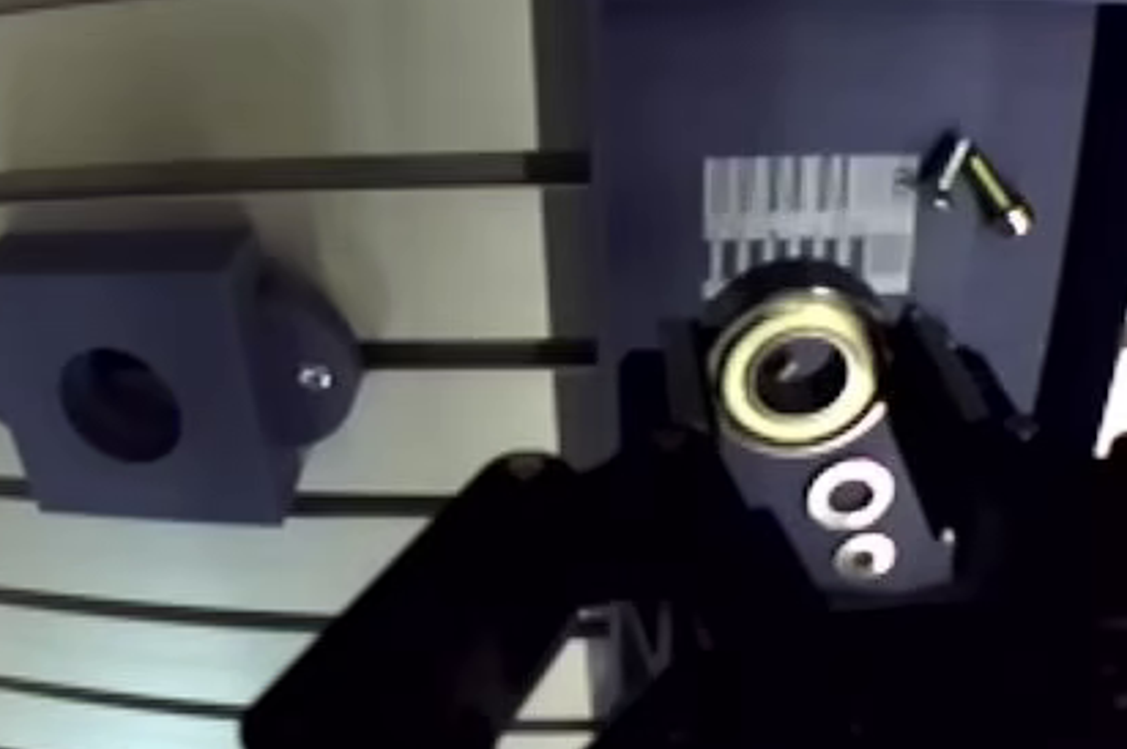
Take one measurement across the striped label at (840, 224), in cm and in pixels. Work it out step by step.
True size: about 5.0 cm
Edge pixels: (705, 228), (915, 222)
Size in the image = sqrt((915 - 705)^2 + (228 - 222)^2) = 210 px
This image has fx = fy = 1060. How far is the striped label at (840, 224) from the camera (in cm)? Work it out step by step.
Depth = focal length * true size / size in the image = 1060 * 5.0 / 210 = 25.2 cm
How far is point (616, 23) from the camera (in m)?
0.220
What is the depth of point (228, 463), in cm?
24.6
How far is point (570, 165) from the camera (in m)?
0.247
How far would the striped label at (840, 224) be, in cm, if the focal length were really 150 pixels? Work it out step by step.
Depth = focal length * true size / size in the image = 150 * 5.0 / 210 = 3.6 cm
